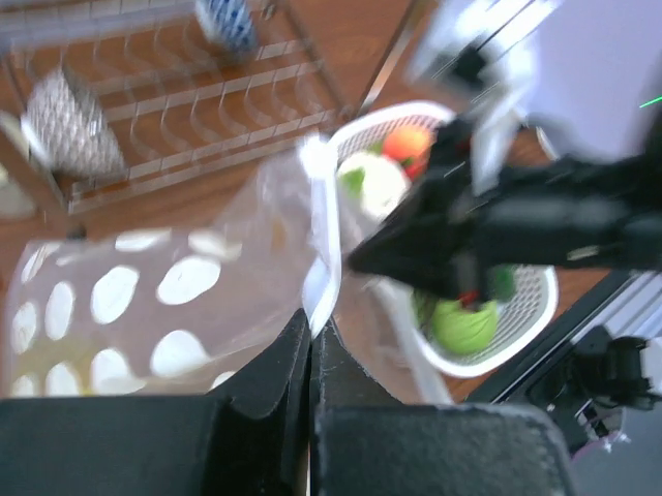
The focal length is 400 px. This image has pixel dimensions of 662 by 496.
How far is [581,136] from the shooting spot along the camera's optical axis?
0.75m

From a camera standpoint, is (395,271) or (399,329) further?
(399,329)

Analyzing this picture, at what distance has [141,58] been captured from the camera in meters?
0.56

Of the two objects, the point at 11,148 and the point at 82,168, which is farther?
the point at 82,168

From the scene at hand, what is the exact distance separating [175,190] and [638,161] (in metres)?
0.49

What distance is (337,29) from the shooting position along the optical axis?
680 mm

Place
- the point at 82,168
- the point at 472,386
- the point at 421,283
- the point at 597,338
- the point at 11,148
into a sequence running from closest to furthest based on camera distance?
the point at 421,283 < the point at 11,148 < the point at 82,168 < the point at 472,386 < the point at 597,338

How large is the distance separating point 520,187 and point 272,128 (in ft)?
1.50

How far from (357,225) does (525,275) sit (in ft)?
0.89

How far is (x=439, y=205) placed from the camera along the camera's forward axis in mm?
207

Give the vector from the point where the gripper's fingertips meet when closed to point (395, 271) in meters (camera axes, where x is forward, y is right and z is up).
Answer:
(0.120, 0.047, 0.011)

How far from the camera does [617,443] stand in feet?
1.98

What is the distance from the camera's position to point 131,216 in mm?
497

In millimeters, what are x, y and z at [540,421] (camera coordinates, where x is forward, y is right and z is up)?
(33, 17, -14)

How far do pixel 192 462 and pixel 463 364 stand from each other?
0.51m

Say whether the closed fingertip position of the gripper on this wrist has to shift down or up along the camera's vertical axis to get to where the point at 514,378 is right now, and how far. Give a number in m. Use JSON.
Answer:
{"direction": "down", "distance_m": 0.163}

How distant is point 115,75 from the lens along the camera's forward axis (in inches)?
21.21

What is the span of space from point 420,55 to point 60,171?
0.41 metres

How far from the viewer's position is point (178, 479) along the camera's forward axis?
0.03 metres

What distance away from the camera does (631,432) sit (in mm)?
617

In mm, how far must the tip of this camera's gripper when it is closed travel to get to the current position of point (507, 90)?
118

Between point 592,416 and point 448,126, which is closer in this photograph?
point 448,126

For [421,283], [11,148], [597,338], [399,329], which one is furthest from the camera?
[597,338]

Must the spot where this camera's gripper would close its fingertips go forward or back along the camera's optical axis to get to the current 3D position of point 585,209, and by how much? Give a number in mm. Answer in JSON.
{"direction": "forward", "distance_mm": 38}

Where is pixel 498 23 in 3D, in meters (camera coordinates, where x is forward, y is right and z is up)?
(0.162, 0.065, 0.093)

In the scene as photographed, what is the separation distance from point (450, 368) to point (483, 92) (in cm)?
37.6

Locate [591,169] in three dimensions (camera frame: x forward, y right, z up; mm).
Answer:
(193, 122, 39)
